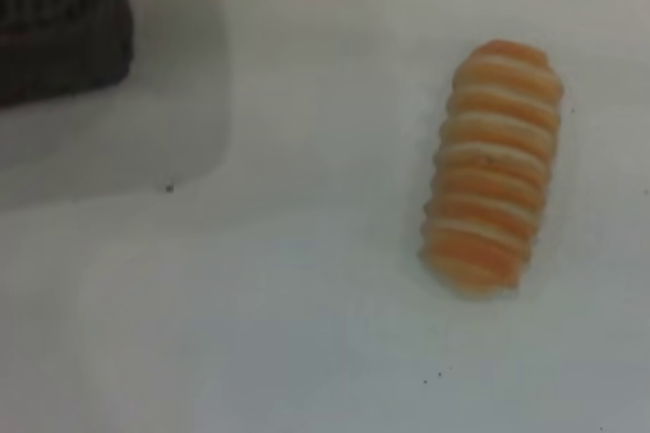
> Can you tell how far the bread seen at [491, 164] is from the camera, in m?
Close to 0.408 m.
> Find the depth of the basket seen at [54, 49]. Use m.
Approximately 0.454 m.
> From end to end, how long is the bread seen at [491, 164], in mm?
145 mm.
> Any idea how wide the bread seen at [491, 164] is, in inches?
2.5 in
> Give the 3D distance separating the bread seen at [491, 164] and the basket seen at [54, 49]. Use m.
I get 0.262 m.
